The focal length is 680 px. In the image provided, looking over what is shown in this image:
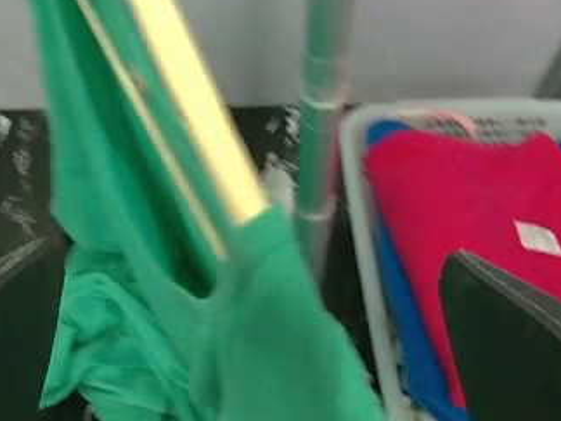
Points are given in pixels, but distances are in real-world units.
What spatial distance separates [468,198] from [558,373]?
19.69 inches

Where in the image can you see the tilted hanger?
[180, 64]

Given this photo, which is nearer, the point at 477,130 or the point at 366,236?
the point at 366,236

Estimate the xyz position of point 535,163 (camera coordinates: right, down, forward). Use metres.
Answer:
(0.238, -0.044, 0.642)

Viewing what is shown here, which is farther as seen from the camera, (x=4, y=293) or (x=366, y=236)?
(x=366, y=236)

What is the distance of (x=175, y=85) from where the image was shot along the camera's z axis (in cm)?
19.2

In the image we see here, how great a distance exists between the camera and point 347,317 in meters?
0.653

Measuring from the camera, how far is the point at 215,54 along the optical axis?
2.336 feet

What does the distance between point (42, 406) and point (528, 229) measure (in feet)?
1.428

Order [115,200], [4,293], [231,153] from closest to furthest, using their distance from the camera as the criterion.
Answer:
[4,293] → [231,153] → [115,200]

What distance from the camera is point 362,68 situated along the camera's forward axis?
752mm

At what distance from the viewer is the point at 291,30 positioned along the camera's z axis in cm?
69.2

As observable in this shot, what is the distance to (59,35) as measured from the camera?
0.388 m

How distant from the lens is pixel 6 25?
65.1 cm

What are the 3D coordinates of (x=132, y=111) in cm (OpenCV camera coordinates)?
(-8.4, -5.6, 38.0)

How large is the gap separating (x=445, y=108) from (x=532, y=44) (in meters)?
0.162

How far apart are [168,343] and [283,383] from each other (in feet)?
1.143

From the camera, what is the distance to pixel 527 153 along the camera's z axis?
25.60 inches
